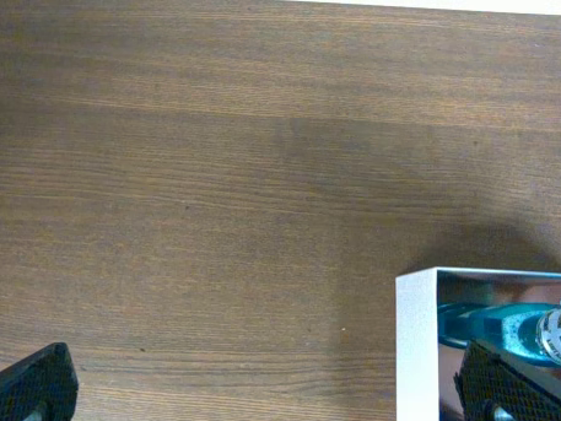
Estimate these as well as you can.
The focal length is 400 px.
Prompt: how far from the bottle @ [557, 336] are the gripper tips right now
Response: 210 mm

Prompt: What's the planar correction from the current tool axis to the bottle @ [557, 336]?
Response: right: 163 mm; down: 85 mm

